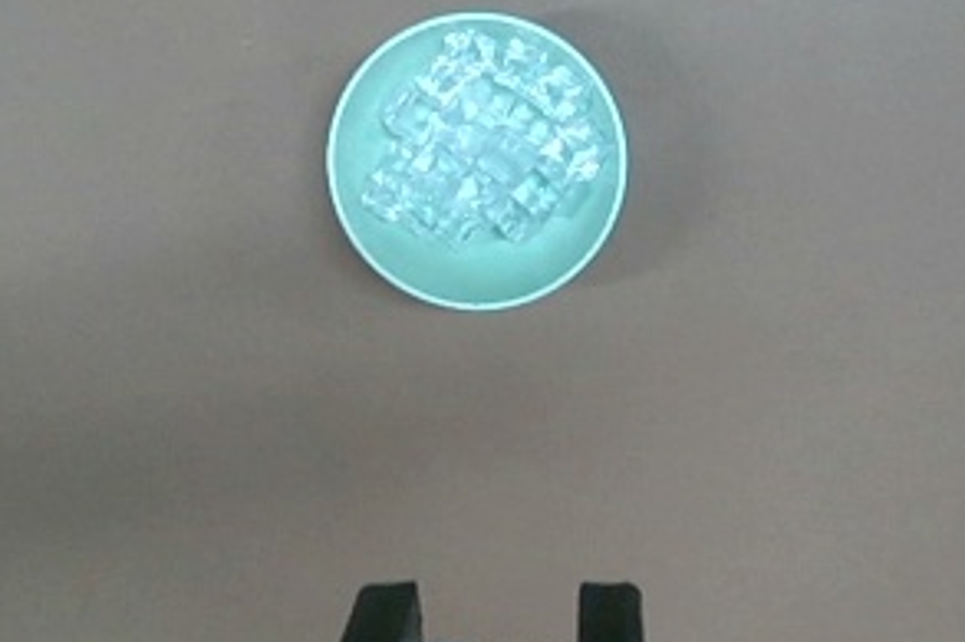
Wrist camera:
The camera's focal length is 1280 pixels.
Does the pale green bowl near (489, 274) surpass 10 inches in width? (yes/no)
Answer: No.
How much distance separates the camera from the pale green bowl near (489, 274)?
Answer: Maybe 60.2 centimetres.
